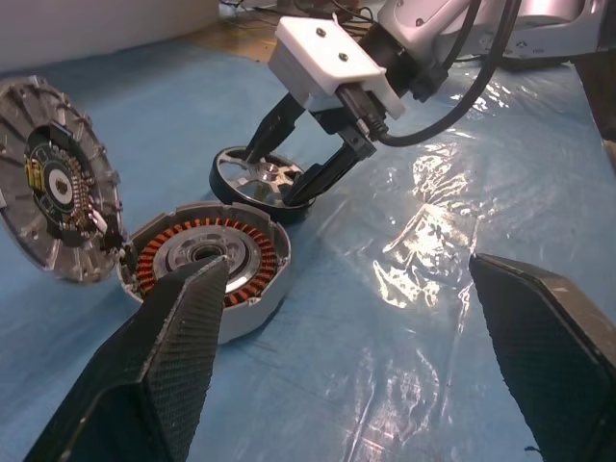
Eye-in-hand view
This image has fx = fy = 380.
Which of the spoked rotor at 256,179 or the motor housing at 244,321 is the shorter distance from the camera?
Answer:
motor housing
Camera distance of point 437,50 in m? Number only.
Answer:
0.232
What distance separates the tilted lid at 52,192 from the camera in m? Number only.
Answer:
0.160
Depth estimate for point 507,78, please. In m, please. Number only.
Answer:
0.633
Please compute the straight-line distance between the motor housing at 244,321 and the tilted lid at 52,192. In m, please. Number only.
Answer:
0.104
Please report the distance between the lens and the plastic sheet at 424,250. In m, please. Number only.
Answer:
0.274
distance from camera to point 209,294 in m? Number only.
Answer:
0.092
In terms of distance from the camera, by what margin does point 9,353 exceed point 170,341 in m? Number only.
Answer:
0.117
